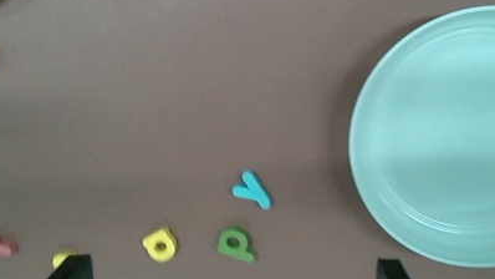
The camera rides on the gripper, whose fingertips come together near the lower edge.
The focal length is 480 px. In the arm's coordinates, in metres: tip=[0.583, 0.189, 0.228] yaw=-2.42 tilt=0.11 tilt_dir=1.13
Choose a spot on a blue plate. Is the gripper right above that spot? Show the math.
Blue plate: pixel (493, 123)
Going straight down, the gripper lands at: (281, 123)
Gap right in the picture: about 0.163 m
Gap up in the picture: about 0.000 m
Picture right, in the arm's axes = (cos(yaw), sin(yaw)) = (cos(-2.42), sin(-2.42)) = (-0.751, -0.661)
Picture up, in the arm's axes = (-sin(yaw), cos(yaw)) = (0.661, -0.751)
Move = gap right * picture right + gap up * picture up = 0.163 * (-0.751, -0.661) + 0.000 * (0.661, -0.751) = (-0.122, -0.108) m
Goal = tip + move = (0.583, 0.189) + (-0.122, -0.108) = (0.461, 0.081) m
Distance to move = sqrt((-0.122)^2 + (-0.108)^2) = 0.163 m
Lined up (within 0.02 m)? 0.163 >= 0.02, so no
